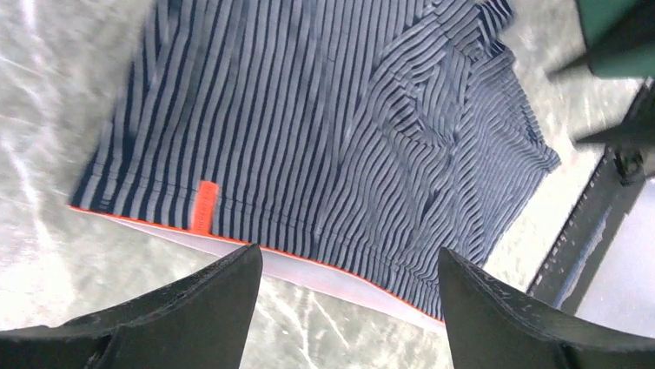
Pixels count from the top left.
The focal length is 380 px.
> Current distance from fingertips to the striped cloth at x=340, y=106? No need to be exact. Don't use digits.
fourteen centimetres
